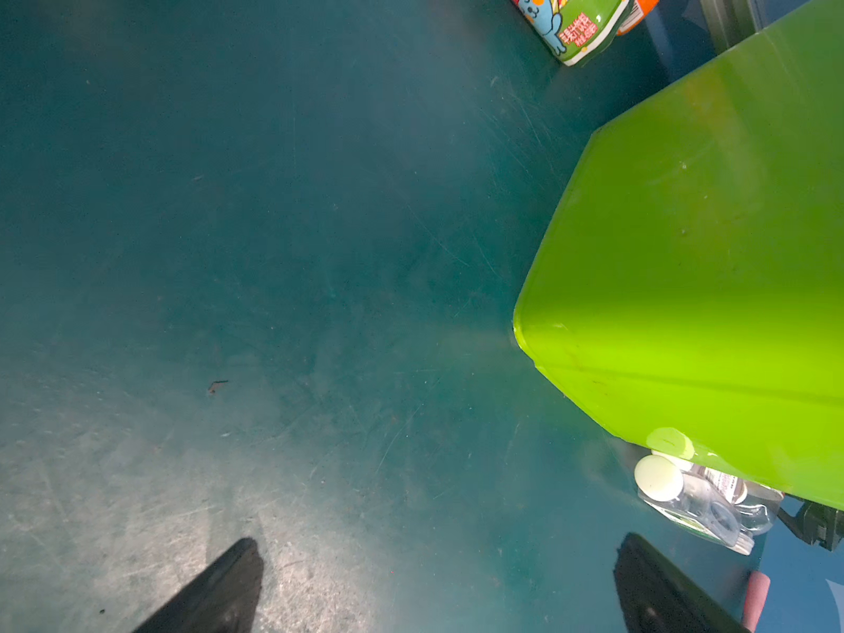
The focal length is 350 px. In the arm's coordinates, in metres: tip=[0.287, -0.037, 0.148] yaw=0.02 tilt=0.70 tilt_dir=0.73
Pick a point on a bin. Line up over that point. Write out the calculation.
Bin: pixel (759, 275)
Going straight down, the gripper lands at: (309, 433)
Error right in the picture ≈ 0.159 m
Error up in the picture ≈ 0.079 m
Picture right, in the arm's axes = (cos(yaw), sin(yaw)) = (cos(0.02), sin(0.02)) = (1.000, 0.020)
Picture up, in the arm's axes = (-sin(yaw), cos(yaw)) = (-0.020, 1.000)
Move = error right * picture right + error up * picture up = 0.159 * (1.000, 0.020) + 0.079 * (-0.020, 1.000) = (0.157, 0.082) m
Goal = tip + move = (0.287, -0.037) + (0.157, 0.082) = (0.444, 0.045) m
Distance to move = sqrt(0.157^2 + 0.082^2) = 0.177 m
Lined up to begin with (within 0.02 m)? 0.177 >= 0.02, so no
